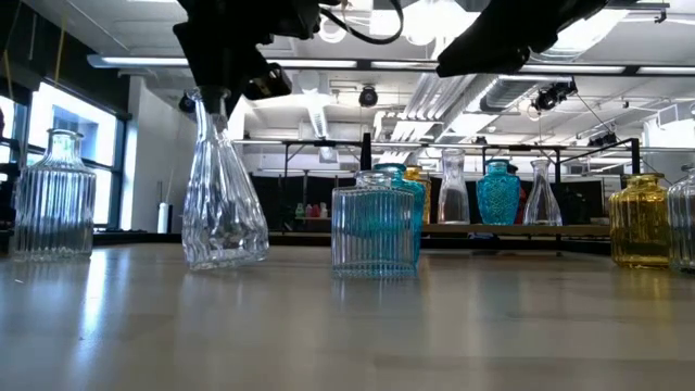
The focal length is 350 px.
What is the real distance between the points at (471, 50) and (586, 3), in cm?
9.8
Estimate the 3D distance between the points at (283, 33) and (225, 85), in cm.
8.5
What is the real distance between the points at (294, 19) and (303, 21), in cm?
0.8
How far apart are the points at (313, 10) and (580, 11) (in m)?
0.230
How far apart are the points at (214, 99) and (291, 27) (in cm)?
10.0
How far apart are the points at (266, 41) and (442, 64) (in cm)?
17.3
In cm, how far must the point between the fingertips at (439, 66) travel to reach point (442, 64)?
1.6
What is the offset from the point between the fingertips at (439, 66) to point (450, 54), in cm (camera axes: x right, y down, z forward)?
0.5, -0.3, -2.0
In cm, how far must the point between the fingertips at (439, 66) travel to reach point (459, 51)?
2.7
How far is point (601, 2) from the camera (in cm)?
29.7
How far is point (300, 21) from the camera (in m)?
0.316
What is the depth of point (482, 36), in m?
0.304
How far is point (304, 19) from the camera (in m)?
0.316
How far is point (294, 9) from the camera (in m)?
0.299
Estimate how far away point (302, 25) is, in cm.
32.1
